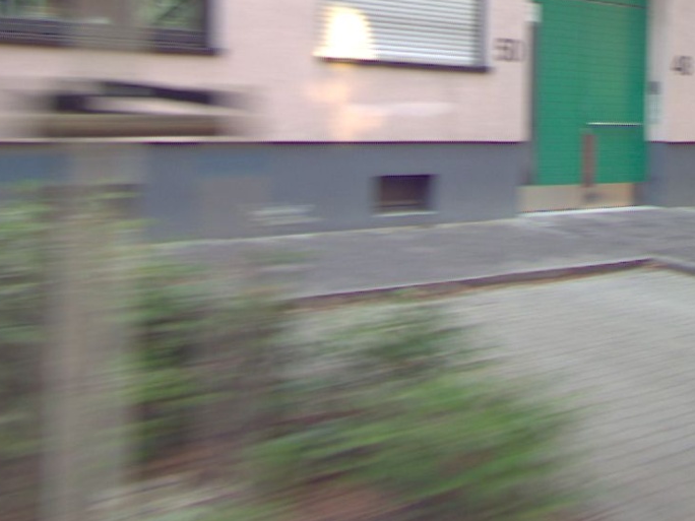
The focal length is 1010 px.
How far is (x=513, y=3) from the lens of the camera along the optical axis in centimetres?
1080

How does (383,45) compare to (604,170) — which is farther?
(604,170)

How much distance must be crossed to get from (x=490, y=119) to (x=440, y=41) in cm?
100

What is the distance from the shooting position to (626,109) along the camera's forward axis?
492 inches

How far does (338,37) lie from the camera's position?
9.83 metres

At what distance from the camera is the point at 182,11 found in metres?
9.67

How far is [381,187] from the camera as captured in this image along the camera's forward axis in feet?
34.3

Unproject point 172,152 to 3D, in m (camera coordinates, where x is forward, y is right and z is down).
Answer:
(8.97, -1.51, -0.91)

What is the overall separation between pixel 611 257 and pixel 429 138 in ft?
8.00

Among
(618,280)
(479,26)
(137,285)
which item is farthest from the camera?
(479,26)

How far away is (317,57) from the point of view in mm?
9560

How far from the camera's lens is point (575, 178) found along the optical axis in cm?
1207

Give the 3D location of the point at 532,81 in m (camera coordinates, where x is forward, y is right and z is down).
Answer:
(11.51, 2.16, -1.99)

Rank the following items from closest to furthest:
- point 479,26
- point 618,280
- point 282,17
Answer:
point 618,280 < point 282,17 < point 479,26

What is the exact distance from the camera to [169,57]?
8.74 meters

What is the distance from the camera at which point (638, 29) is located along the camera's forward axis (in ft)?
40.9

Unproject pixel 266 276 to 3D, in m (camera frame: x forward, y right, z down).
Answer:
(7.61, -0.58, 0.11)

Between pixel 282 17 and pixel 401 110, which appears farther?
pixel 401 110

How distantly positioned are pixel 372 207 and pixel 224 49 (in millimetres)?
2212

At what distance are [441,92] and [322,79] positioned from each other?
4.72 ft

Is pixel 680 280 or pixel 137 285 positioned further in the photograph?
pixel 680 280

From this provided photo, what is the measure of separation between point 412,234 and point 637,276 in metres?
2.26

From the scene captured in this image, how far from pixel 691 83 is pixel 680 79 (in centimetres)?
25
